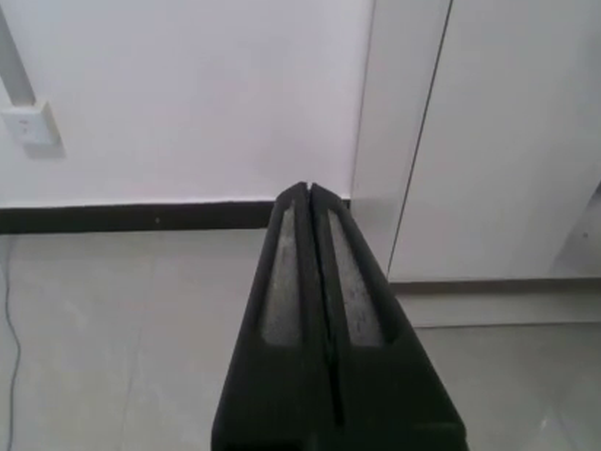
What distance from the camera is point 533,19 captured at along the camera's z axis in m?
0.451

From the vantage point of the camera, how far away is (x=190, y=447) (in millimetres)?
653

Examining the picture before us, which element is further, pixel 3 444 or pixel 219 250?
pixel 219 250

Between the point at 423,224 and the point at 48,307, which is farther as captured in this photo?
the point at 48,307

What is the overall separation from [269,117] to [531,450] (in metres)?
0.620

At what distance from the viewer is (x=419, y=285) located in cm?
81.6

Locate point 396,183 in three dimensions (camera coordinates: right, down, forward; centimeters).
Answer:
(11.7, -5.3, 60.5)

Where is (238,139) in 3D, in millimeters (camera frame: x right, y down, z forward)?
(-107, -145, 802)

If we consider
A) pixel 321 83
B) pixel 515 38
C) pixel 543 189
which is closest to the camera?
pixel 515 38

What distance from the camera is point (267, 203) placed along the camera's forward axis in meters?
0.889

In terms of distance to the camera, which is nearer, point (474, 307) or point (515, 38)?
point (515, 38)

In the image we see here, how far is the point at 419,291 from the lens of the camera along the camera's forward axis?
2.667 ft

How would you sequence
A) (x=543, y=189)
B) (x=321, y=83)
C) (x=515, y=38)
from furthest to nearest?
(x=321, y=83), (x=543, y=189), (x=515, y=38)

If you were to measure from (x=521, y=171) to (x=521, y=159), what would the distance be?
17 millimetres

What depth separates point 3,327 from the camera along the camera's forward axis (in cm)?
75.7

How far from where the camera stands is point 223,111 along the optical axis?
2.505ft

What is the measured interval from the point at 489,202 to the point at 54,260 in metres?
0.733

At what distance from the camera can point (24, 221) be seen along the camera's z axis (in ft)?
2.817

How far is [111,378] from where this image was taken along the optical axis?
71.1cm

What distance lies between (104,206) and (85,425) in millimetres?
378

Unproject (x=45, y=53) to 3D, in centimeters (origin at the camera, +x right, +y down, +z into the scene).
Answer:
(-37.4, -25.3, 67.3)

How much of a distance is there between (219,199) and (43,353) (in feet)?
1.276

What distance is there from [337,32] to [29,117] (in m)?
0.485
